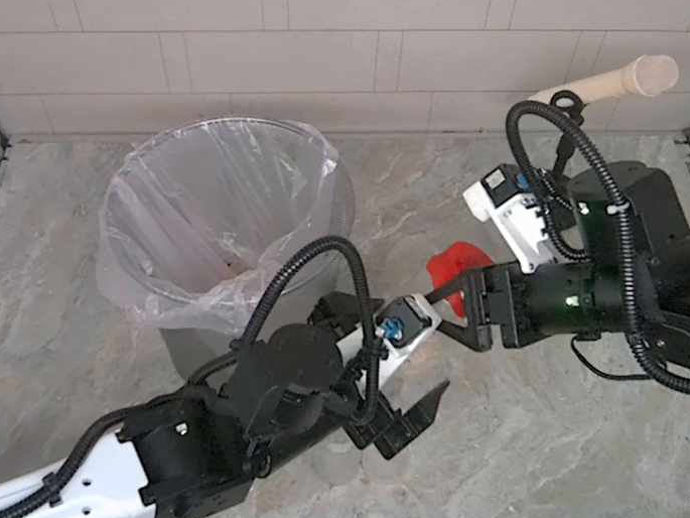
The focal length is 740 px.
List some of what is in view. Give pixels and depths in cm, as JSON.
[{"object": "clear plastic bin liner", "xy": [188, 213], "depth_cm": 88.9}]
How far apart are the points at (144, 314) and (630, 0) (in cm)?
81.7
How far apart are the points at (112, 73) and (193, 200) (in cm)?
37.8
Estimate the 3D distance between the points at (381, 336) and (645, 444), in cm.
53.0
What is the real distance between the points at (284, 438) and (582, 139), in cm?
30.5
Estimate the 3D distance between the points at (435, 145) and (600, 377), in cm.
67.4
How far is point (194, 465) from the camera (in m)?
0.513
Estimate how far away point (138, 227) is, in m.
0.802
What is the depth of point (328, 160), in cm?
81.6
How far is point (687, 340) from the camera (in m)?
0.468
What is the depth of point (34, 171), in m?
1.180
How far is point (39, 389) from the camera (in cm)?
93.9
